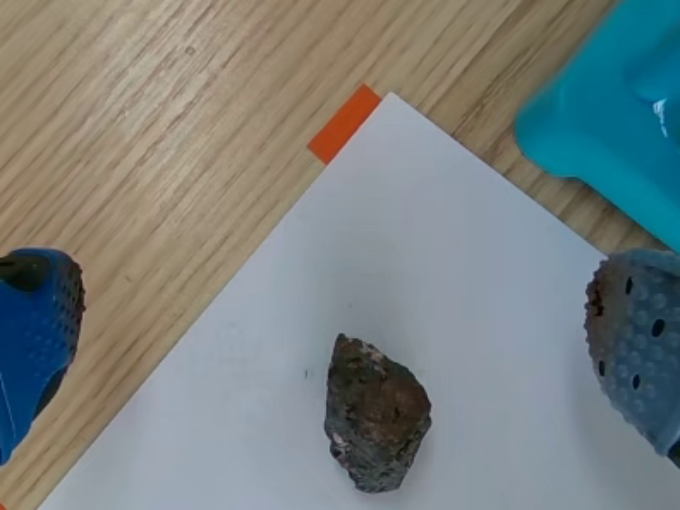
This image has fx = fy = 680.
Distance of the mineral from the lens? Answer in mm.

117 mm

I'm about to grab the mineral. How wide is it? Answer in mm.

19 mm

